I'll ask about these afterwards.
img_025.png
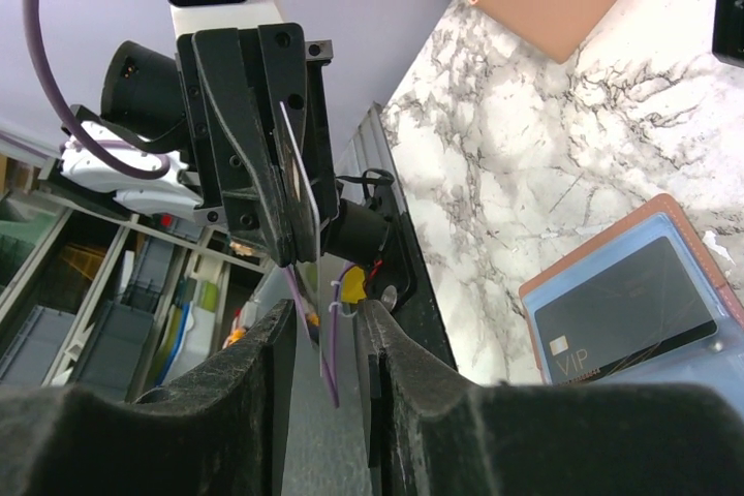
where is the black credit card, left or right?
right
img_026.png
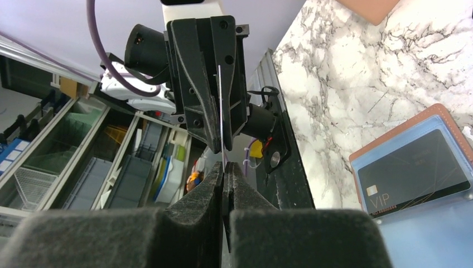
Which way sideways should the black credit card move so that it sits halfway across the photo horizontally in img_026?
left
